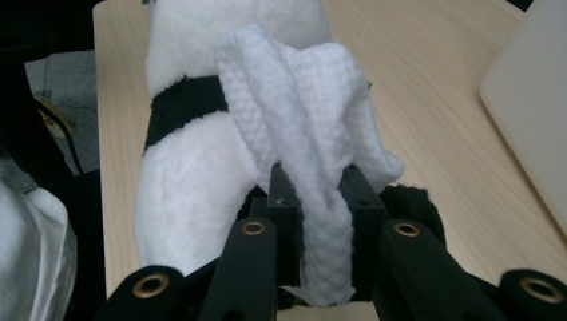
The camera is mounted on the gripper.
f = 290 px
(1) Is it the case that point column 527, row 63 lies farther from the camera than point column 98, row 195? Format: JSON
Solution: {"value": false}
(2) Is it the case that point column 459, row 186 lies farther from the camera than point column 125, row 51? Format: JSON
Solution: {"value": false}
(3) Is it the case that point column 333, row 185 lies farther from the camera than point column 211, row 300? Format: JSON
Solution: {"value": true}
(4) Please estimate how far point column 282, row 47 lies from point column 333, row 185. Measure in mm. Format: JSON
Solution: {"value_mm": 52}
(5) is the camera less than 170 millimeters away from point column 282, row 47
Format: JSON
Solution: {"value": true}
